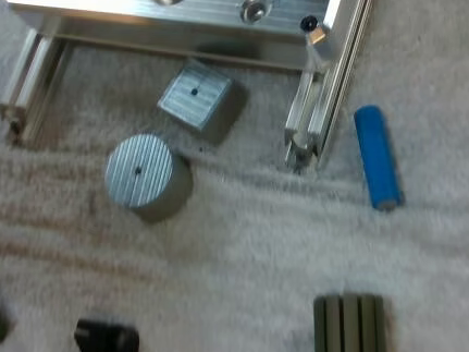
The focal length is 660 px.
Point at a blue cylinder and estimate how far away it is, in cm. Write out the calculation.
Position in the image: (378, 164)
Edges: (366, 107), (388, 210)
Size in pixels = sqrt((388 - 366)**2 + (210 - 107)**2) = 105 px
True size ~ 6.8 cm
Depth = focal length * true size / size in pixels = 660 * 6.8 / 105 = 42.7 cm
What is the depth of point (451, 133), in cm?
41.0
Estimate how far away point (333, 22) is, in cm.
39.1
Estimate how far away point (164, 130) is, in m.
0.468
